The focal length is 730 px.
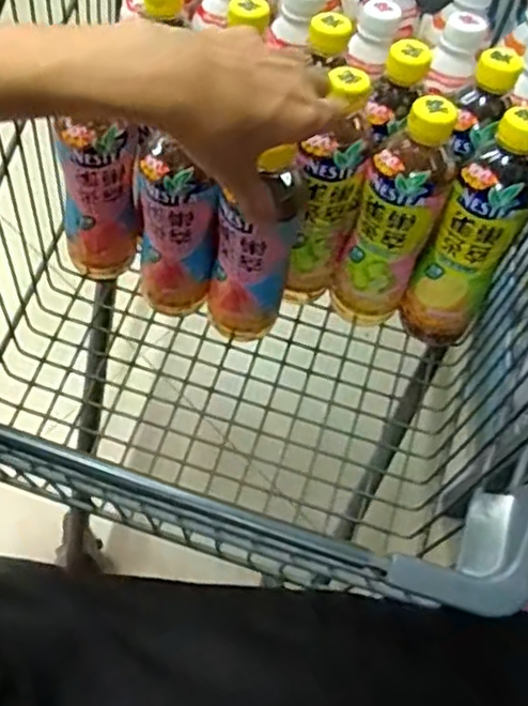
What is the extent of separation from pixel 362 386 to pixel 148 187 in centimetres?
26.1

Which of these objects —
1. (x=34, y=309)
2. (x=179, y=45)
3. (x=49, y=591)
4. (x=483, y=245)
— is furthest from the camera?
(x=34, y=309)

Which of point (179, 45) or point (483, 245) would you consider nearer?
point (179, 45)

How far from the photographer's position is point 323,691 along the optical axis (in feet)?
1.34

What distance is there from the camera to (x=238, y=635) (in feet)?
1.37

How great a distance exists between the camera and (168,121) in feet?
1.22

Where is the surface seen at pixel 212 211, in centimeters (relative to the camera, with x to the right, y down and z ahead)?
(-4.0, -11.0, 56.4)

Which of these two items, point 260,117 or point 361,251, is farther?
point 361,251

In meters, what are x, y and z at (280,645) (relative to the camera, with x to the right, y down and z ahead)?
(0.009, 0.166, 0.419)

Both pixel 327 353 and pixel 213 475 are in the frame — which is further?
pixel 327 353

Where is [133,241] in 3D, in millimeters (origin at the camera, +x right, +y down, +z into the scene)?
(-118, -101, 651)

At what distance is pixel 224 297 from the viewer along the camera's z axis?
62.2 centimetres

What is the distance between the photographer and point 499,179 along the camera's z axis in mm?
554

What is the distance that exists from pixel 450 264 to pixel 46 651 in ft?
1.37

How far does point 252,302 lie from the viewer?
0.61 metres

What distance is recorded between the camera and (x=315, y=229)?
2.016ft

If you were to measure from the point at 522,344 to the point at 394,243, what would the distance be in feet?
0.53

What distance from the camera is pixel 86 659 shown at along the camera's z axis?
0.40m

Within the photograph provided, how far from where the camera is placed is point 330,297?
27.55 inches

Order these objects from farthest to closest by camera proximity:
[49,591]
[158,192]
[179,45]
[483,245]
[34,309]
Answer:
[34,309], [483,245], [158,192], [49,591], [179,45]

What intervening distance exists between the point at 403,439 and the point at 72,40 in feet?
1.35

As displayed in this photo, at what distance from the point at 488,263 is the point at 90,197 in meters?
0.33

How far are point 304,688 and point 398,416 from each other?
0.28 metres
